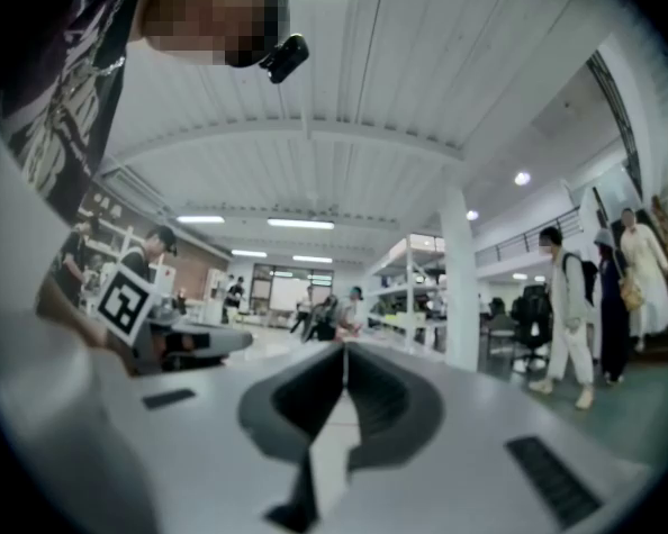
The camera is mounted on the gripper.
For the point at 377,120 and the point at 289,174, which is farther from the camera? point at 289,174
what is distance of the point at 300,206 to the camera
Use m. 3.05
What's farther from the viewpoint: the point at 373,114 or the point at 405,224? point at 405,224
